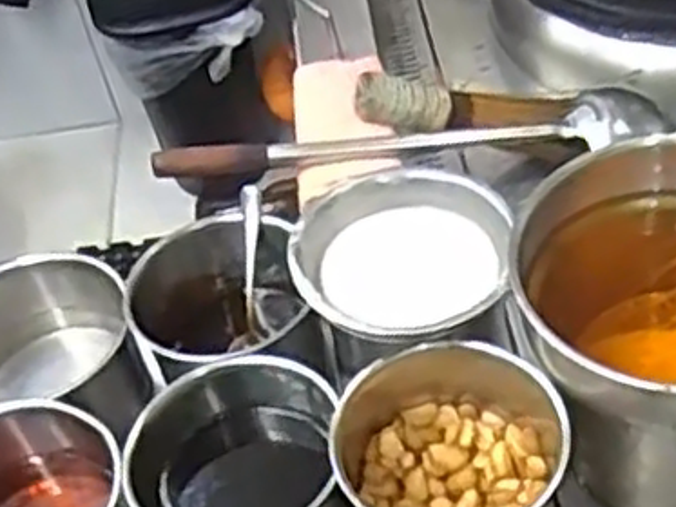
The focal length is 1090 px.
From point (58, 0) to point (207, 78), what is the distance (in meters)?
0.327

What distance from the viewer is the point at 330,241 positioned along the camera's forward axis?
2.868 ft

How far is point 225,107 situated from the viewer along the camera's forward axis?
199.7 centimetres

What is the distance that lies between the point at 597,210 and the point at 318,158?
0.304 meters

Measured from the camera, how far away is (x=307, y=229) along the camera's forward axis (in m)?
0.862

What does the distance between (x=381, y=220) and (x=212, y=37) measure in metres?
1.115

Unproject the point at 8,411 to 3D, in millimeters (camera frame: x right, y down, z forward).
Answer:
(-239, 116, 822)

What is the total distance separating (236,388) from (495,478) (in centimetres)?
21.6

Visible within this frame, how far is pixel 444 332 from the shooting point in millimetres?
774

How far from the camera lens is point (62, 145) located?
2.323 metres

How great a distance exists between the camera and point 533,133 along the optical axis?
3.409 ft

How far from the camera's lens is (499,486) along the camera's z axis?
2.548ft

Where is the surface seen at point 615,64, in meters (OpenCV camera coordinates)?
(0.305, -0.208, 1.176)

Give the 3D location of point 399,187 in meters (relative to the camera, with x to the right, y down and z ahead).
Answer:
(0.051, -0.054, 0.888)

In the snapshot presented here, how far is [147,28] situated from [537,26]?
858mm

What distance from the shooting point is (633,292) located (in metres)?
0.859

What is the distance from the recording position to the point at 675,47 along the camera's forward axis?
1.141 metres

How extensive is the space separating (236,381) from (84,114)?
5.142 ft
